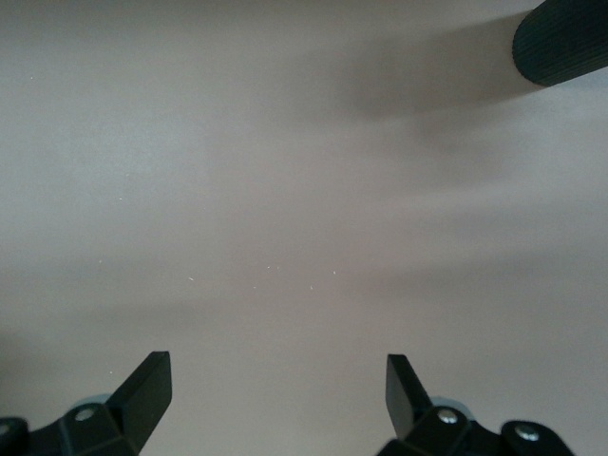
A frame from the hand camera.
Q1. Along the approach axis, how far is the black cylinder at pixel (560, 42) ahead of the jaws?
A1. 22.8cm

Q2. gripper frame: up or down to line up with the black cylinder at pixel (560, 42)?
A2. Up

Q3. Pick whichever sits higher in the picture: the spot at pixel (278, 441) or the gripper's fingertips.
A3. The gripper's fingertips

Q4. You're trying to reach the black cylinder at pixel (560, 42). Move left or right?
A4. Right

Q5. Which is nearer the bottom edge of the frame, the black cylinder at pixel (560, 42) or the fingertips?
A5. The fingertips

